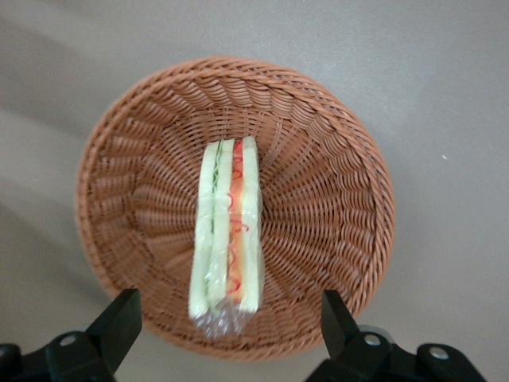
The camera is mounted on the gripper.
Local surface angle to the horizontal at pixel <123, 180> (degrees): 51
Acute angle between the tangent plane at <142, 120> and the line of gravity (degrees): 33
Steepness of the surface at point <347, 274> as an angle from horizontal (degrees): 58
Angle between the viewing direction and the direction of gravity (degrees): 17
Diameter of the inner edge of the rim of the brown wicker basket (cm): 27.4
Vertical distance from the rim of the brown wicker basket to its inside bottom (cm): 4.9
